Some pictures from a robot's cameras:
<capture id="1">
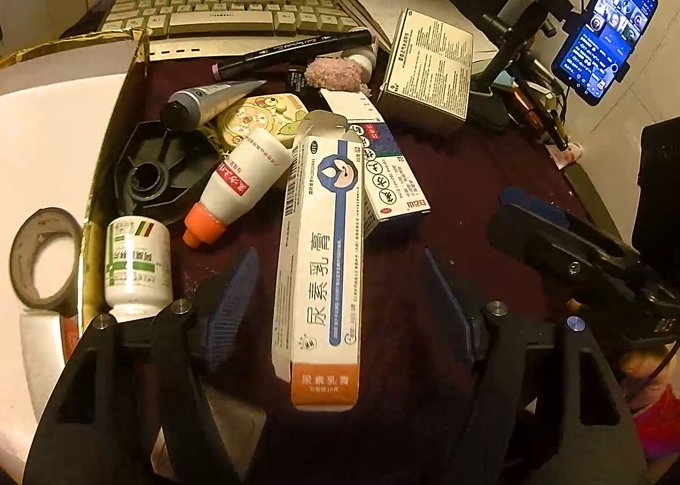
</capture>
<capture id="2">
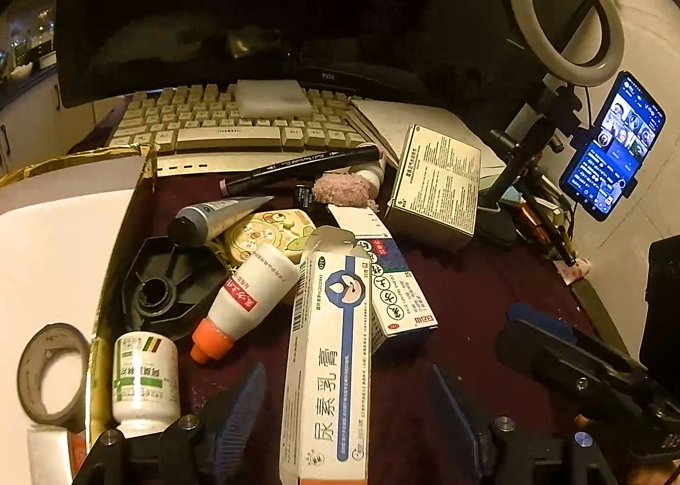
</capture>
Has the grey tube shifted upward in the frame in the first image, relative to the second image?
Yes.
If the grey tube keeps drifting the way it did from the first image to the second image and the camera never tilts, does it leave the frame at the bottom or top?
Bottom.
